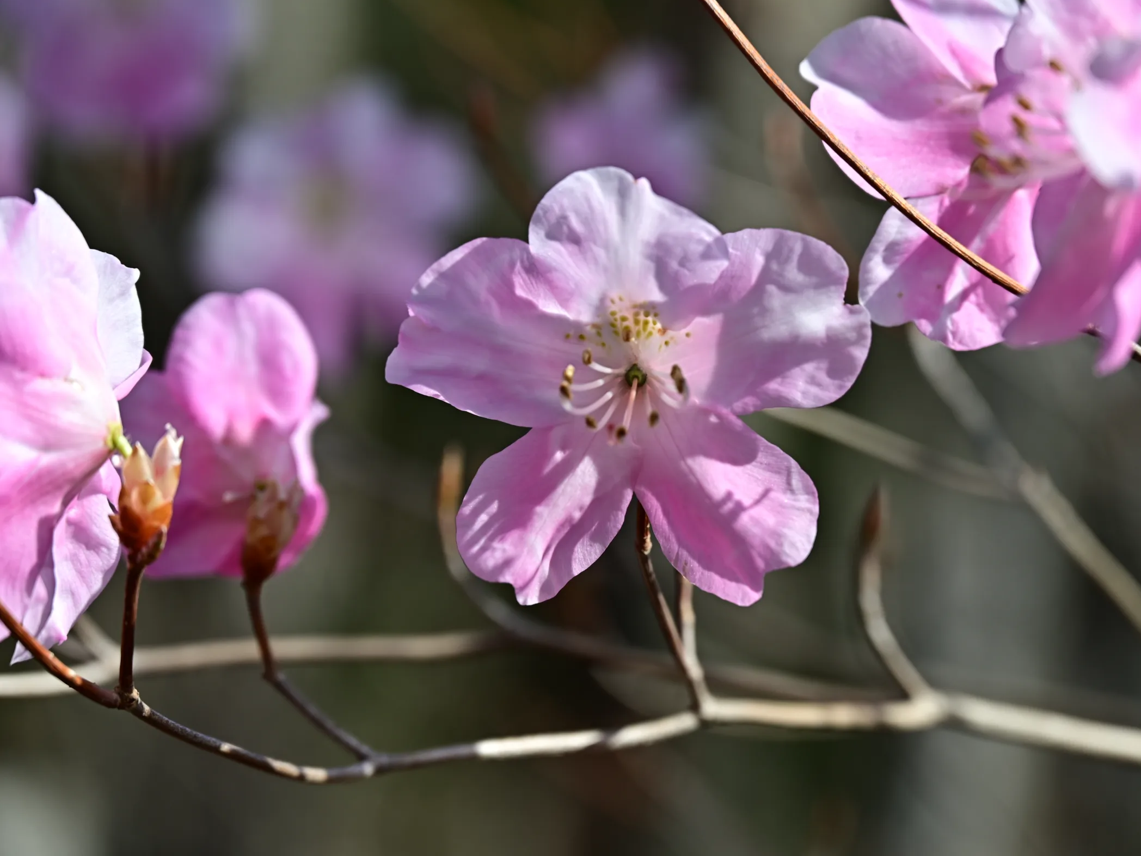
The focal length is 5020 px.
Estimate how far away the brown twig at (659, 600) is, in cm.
58.8
